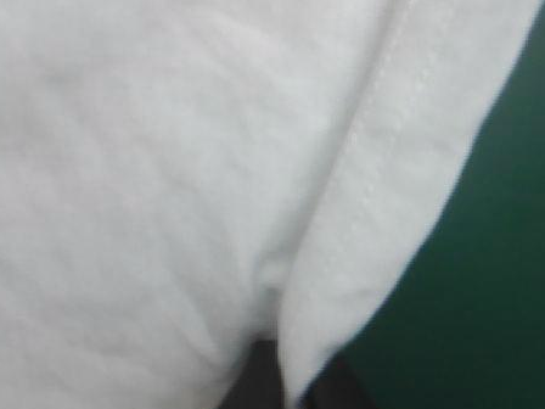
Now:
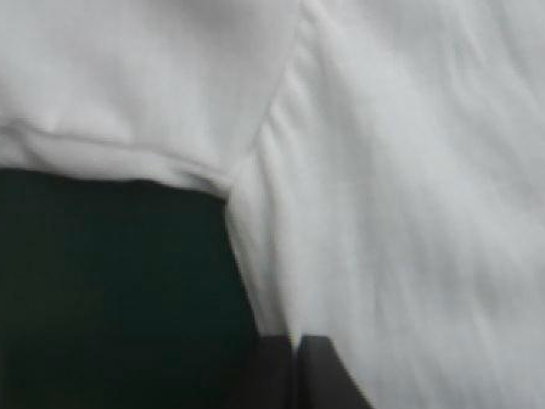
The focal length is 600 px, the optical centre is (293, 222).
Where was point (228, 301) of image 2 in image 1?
out of view
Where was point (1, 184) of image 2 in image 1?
out of view
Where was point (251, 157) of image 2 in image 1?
out of view
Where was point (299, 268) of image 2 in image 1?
out of view
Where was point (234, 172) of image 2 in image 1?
out of view
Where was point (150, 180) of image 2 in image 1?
out of view
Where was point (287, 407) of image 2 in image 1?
on the gripper
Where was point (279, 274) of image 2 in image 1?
out of view
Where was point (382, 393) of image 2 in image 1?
out of view
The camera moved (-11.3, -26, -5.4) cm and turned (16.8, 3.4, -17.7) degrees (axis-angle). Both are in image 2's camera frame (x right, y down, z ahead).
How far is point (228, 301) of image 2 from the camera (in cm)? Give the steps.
Match in image 1: out of view, so can't triangulate
Estimated depth ≈ 12.0 cm
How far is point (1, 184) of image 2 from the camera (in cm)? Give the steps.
Match in image 1: out of view, so can't triangulate
Estimated depth ≈ 11.5 cm
